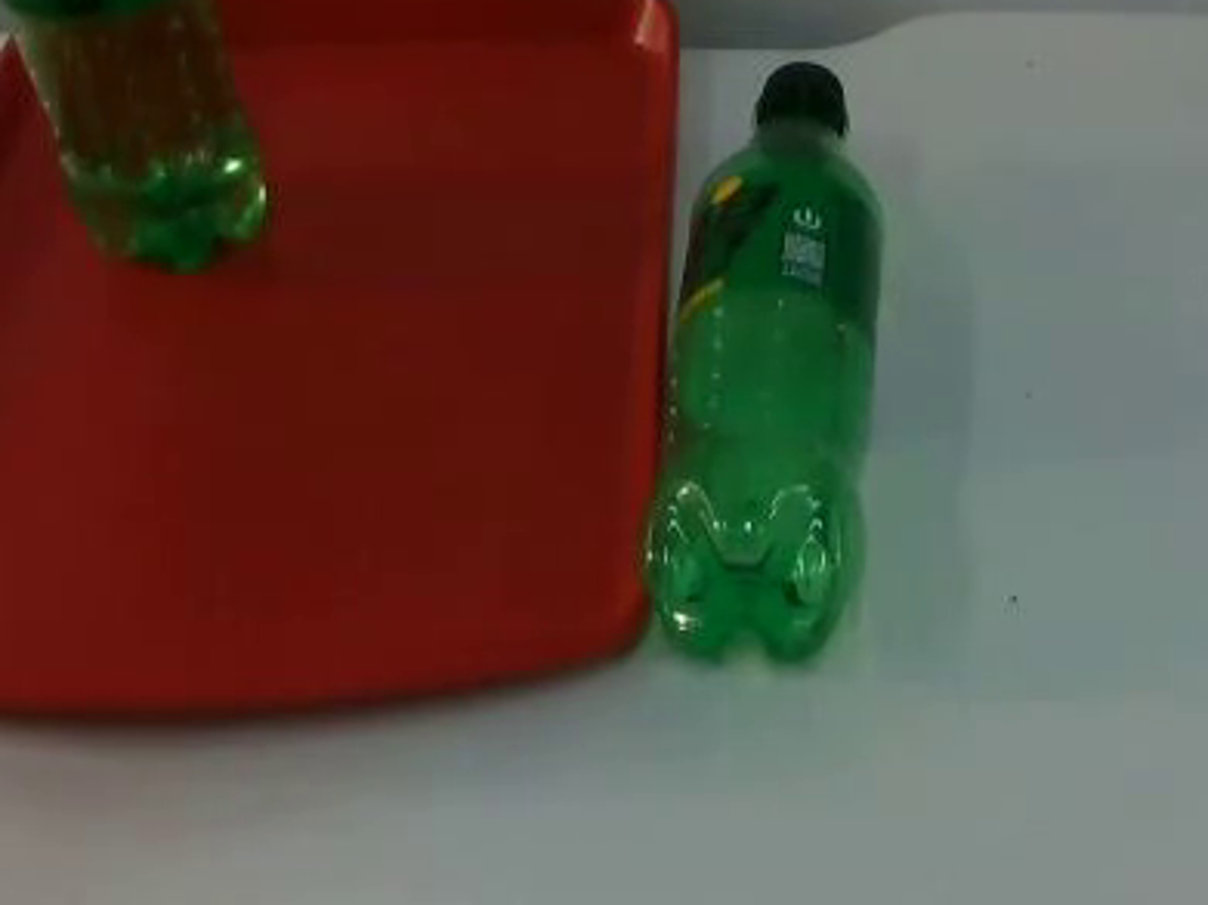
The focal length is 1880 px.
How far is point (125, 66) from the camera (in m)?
0.584
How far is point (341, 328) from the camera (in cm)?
61.9
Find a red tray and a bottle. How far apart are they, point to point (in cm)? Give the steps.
Red tray: at (341, 467), depth: about 57.6 cm
Bottle: at (752, 529), depth: about 48.1 cm
Offset across the image: about 12.7 cm
Depth offset = 57.6 - 48.1 = 9.5 cm
Total distance = sqrt(offset across the image^2 + depth offset^2) = sqrt(12.7^2 + 9.5^2) = 15.9 cm
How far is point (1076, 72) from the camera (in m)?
0.696
